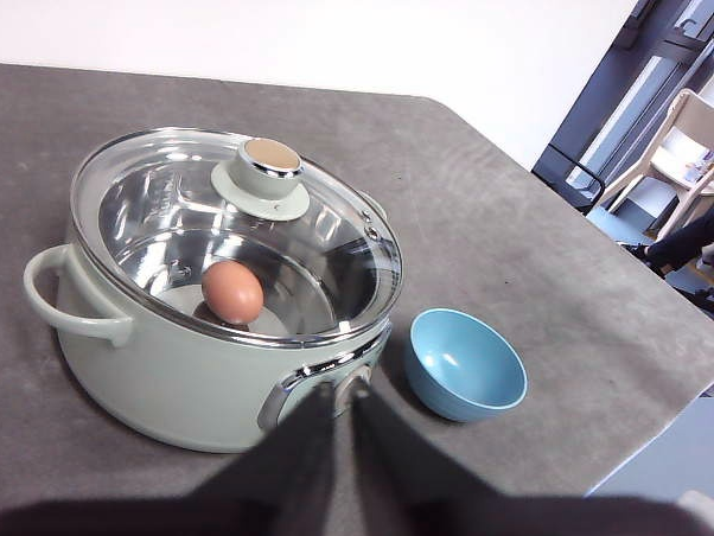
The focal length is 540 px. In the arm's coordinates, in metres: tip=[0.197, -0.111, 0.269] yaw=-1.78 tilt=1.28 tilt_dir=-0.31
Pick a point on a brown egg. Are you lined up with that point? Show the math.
Brown egg: pixel (231, 293)
Where the gripper would land if lowered vertically: below the picture
Gap right in the picture ≈ -0.029 m
Gap up in the picture ≈ 0.228 m
Picture right, in the arm's axes = (cos(yaw), sin(yaw)) = (cos(-1.78), sin(-1.78)) = (-0.208, -0.978)
Picture up, in the arm's axes = (-sin(yaw), cos(yaw)) = (0.978, -0.208)
Move = gap right · picture right + gap up · picture up = -0.029 · (-0.208, -0.978) + 0.228 · (0.978, -0.208) = (0.229, -0.019) m
Target = tip + move = (0.197, -0.111) + (0.229, -0.019) = (0.426, -0.130) m
Distance to move = √(0.229² + (-0.019)²) = 0.230 m
Lined up (within 0.02 m)? 0.230 ≥ 0.02, so no
